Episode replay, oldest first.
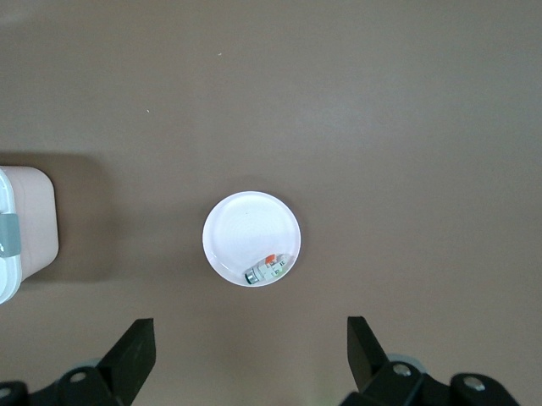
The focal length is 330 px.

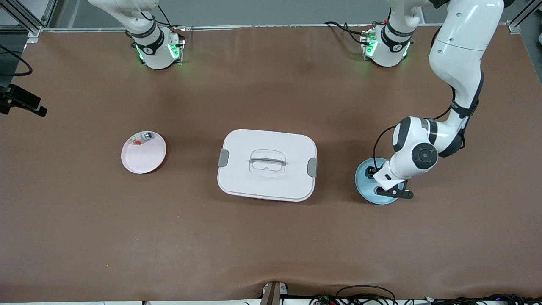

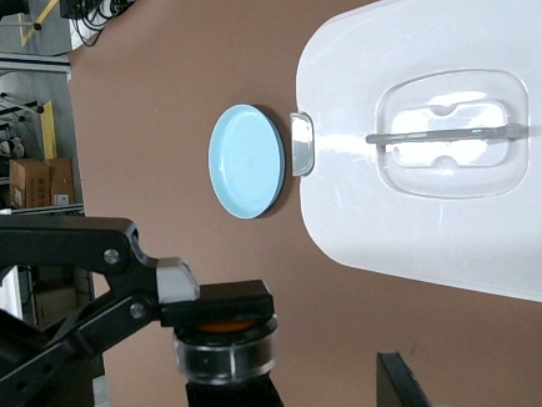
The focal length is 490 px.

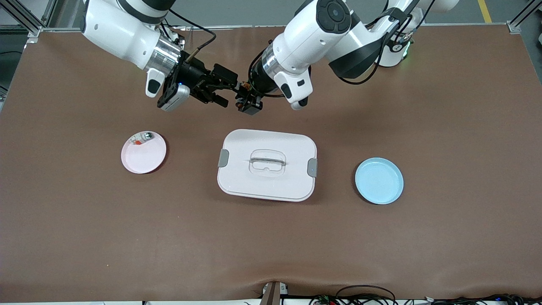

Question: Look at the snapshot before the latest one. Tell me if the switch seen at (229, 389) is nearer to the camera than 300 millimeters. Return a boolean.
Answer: true

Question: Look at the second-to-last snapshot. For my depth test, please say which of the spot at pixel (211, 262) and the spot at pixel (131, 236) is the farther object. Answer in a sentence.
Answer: I'd go with the spot at pixel (211, 262).

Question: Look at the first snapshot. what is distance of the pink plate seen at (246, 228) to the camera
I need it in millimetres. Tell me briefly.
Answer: Depth: 628 millimeters.

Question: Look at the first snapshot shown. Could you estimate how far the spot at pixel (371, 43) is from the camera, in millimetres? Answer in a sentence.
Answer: I'd estimate 577 millimeters.

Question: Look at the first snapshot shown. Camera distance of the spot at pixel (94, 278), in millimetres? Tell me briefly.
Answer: Approximately 656 millimeters.

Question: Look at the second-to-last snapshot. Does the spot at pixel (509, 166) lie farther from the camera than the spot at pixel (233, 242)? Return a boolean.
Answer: false

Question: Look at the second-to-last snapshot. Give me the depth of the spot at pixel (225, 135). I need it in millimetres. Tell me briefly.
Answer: 821 millimeters from the camera.

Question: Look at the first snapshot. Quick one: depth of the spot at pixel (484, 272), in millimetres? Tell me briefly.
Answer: Roughly 630 millimeters.

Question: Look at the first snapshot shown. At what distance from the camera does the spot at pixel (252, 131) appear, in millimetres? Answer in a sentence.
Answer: It's 605 millimeters away.

